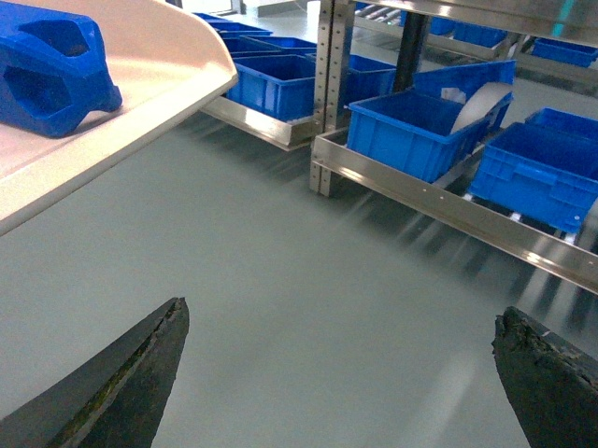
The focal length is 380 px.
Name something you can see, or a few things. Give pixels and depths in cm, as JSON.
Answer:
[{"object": "upright post", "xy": [327, 84], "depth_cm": 140.4}]

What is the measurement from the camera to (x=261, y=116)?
1496mm

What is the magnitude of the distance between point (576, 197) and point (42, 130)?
119.4 cm

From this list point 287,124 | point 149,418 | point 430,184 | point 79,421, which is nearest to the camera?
point 79,421

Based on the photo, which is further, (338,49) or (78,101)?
(338,49)

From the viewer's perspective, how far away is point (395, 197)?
122.9cm

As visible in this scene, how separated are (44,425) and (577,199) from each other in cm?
123.1

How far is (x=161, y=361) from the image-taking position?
0.084 metres

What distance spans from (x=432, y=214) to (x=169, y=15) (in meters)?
1.044

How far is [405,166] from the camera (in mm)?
1205

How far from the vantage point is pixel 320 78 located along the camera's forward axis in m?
1.405

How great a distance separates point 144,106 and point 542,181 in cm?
112.5

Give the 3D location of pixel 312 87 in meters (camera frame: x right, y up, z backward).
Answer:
(0.031, 0.584, -1.507)

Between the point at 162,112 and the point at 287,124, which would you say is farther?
the point at 287,124

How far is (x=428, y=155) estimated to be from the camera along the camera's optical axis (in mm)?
1141

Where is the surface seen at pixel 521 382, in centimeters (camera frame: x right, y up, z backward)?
(5.0, -3.4, -8.5)

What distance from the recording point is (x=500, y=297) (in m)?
1.288

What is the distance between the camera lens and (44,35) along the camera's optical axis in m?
0.181
